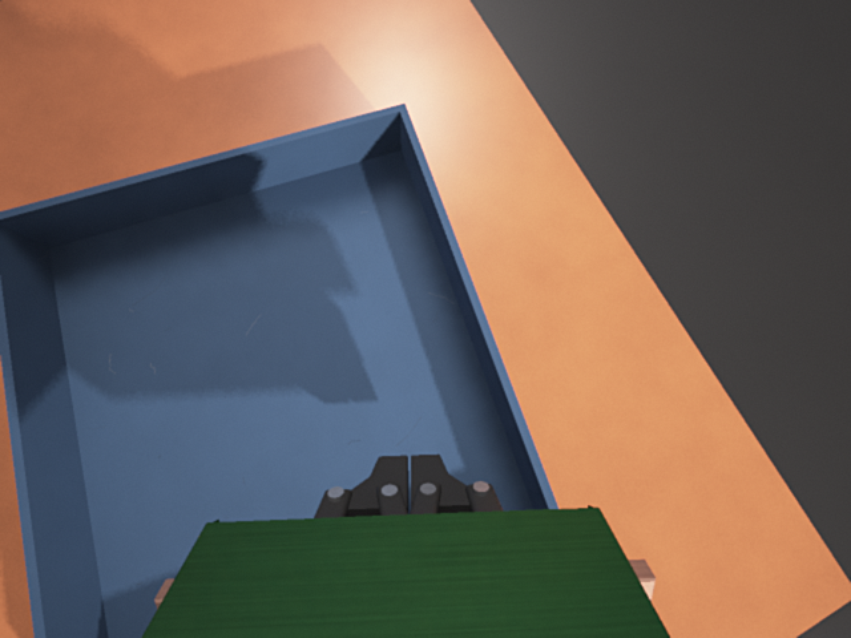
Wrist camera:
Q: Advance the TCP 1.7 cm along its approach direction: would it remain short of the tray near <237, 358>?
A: Yes
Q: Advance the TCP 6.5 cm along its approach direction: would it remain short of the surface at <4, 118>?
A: Yes
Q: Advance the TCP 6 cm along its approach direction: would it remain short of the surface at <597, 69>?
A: Yes
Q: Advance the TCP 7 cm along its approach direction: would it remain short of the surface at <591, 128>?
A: Yes
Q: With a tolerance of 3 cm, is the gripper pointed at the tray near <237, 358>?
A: No
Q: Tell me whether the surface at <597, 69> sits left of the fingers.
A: No
